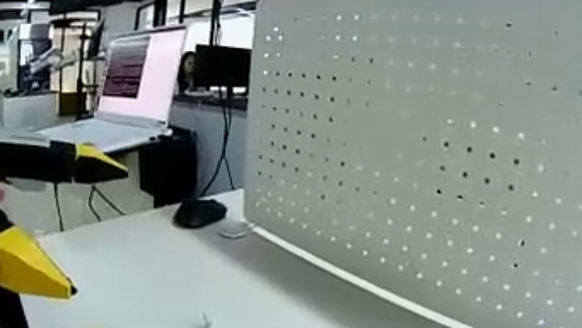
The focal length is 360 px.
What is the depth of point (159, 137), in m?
0.72
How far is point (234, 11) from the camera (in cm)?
492.3
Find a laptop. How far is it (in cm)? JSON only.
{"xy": [130, 118], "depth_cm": 79.6}
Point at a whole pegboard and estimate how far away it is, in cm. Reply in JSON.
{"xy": [528, 161], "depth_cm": 29.7}
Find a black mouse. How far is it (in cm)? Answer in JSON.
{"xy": [195, 212], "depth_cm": 59.0}
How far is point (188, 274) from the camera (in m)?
0.44
